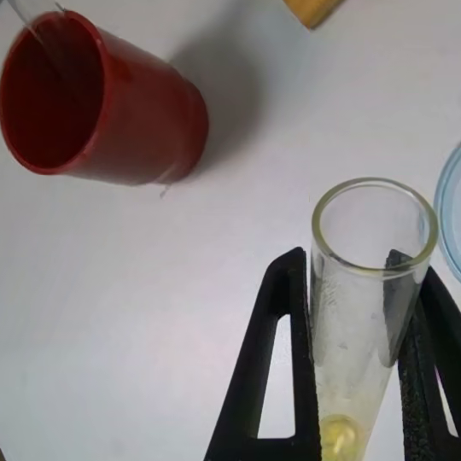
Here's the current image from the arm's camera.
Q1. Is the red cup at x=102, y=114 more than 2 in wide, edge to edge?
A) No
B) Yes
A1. B) Yes

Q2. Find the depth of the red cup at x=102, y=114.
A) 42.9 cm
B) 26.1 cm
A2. B) 26.1 cm

